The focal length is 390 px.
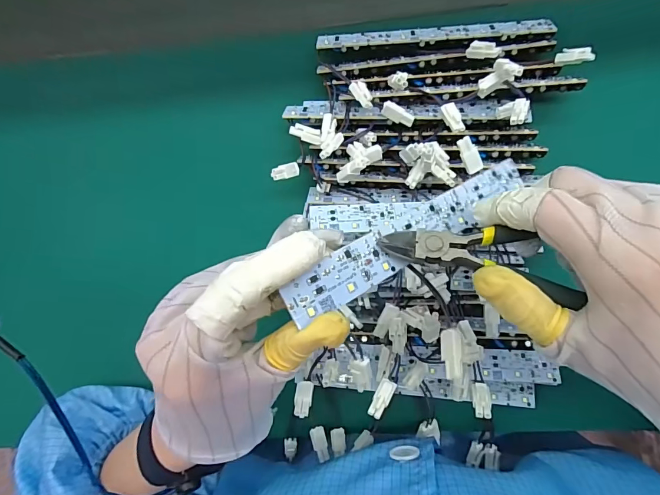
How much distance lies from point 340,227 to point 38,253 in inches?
20.02

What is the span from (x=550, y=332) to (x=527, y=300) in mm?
17

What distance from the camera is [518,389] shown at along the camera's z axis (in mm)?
314

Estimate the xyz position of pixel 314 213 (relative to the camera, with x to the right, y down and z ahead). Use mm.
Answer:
(-12, -25, 291)

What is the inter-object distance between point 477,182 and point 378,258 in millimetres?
96

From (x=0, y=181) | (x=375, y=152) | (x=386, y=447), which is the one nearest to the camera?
(x=386, y=447)

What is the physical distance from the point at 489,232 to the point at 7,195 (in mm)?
592

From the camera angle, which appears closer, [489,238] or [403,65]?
[489,238]

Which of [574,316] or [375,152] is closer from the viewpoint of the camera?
[574,316]

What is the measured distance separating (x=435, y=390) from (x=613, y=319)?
0.622 feet

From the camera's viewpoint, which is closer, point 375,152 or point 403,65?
point 375,152

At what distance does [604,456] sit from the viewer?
295 mm

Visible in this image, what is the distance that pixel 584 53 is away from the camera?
0.944 ft

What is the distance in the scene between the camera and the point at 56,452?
26.5cm

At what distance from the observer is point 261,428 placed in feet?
0.700

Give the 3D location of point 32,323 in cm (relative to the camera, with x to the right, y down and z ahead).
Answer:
(-43.4, 11.1, 57.1)

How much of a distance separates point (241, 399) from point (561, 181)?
17.6cm

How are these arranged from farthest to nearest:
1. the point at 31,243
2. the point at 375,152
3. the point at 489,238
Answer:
1. the point at 31,243
2. the point at 375,152
3. the point at 489,238

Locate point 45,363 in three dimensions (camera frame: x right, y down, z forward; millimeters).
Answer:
(-433, 177, 595)

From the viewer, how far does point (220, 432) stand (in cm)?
19.1

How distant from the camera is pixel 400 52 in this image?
0.332 meters

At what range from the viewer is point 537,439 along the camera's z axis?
45.6 centimetres

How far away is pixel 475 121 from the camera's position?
312mm
